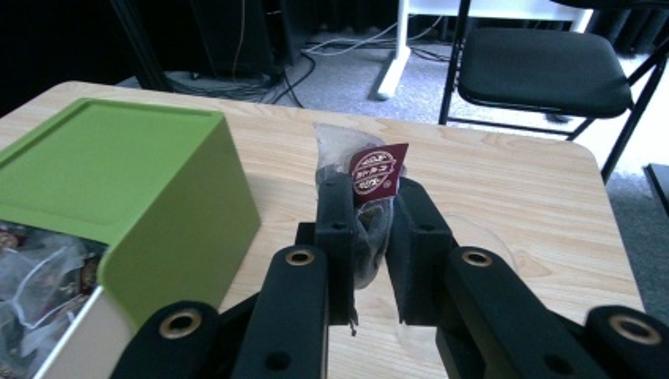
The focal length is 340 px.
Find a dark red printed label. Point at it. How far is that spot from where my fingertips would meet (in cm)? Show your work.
Where the fingertips would meet: pixel (360, 215), depth ~ 11.2 cm
Dark red printed label: pixel (374, 169), depth ~ 9.7 cm
Forward = object depth - fingertip depth = 9.7 - 11.2 = -1.5 cm
Right of the fingertips ~ 0.3 cm
Down from the fingertips ~ -1.4 cm
Distance = sqrt(forward**2 + right**2 + down**2) = sqrt((-1.5)**2 + 0.3**2 + (-1.4)**2) = 2.1 cm
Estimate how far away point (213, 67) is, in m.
1.484
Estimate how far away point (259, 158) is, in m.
0.409
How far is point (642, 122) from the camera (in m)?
1.395
